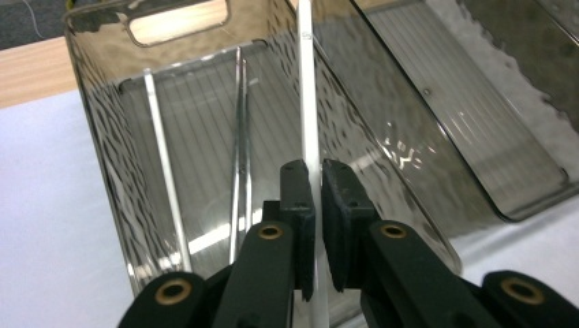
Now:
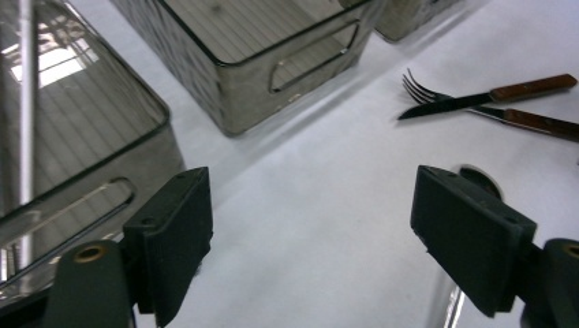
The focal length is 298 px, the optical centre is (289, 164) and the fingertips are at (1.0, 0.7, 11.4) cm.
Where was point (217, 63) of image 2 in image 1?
[499, 216]
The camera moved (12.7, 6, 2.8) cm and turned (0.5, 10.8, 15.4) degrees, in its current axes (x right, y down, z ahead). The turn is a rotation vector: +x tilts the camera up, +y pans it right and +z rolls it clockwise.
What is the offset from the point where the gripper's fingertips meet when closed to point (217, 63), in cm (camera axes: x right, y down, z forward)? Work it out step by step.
In image 1: (499, 216)
Lens distortion: small
Corrected for the turn = (499, 216) rotated by (-0.5, -10.8, -15.4) degrees = (430, 168)
Shift in x = 430 − 217 = 213 px
Pixels from centre = 430 − 289 = 141 px
Depth = (focal length × move right − pixels from centre × move ahead) / shift = (298 × 12.7 − 141 × 2.8) / 213 = (3784.6 − 394.8) / 213 = 3389.8 / 213 = 15.9 cm
Right of the camera = (x − centre x) × depth / focal length = (217 − 289) × 15.9 / 298 = -3.8 cm
Down from the camera = (y − centre y) × depth / focal length = (63 − 164) × 15.9 / 298 = -5.4 cm
Offset = (right, down, depth) − fingertips = (-3.8, -5.4, 15.9) − (1.0, 0.7, 11.4) = (-4.8, -6.1, 4.5) cm
Between the fingers? no
